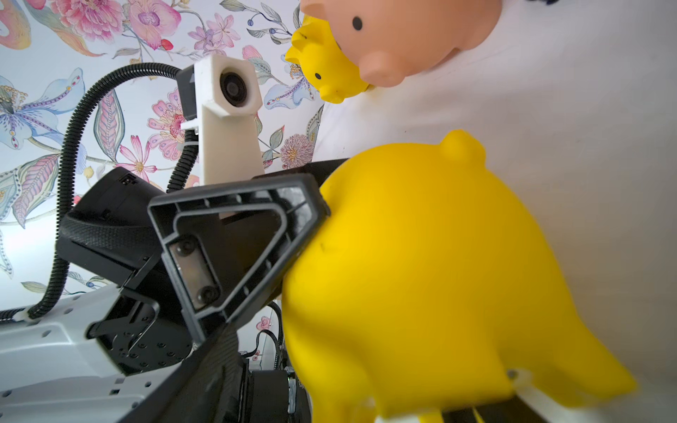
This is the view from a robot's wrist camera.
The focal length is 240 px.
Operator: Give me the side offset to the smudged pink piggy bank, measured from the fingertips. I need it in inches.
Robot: 1.4 inches right.
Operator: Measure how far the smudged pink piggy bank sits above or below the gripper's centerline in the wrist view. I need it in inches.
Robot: A correction of 4.2 inches up.
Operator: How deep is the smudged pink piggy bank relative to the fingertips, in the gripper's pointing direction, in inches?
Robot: About 3.8 inches.
